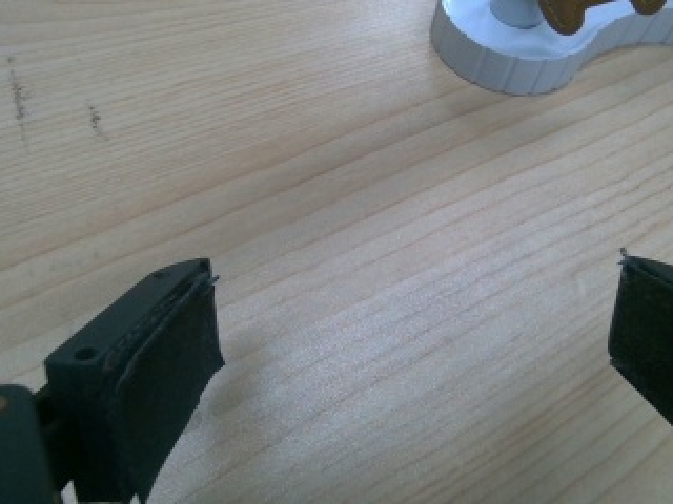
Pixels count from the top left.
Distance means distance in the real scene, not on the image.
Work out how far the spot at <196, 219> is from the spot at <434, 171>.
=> 7 cm
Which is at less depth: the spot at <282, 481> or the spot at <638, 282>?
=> the spot at <638, 282>
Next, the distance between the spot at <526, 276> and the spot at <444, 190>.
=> 4 cm
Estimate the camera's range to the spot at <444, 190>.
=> 14 cm
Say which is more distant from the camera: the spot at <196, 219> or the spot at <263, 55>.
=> the spot at <263, 55>
